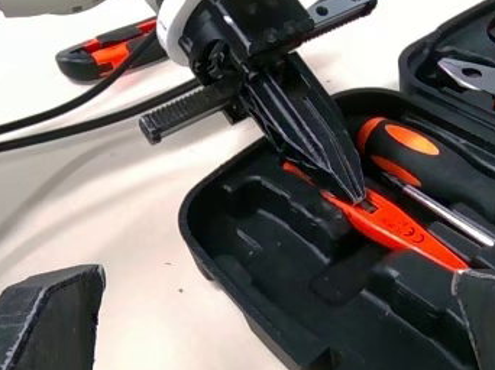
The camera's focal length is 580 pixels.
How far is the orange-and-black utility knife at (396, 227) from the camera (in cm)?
26.6
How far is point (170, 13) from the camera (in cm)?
24.4
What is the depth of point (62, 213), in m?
0.307
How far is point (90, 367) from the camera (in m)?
0.095
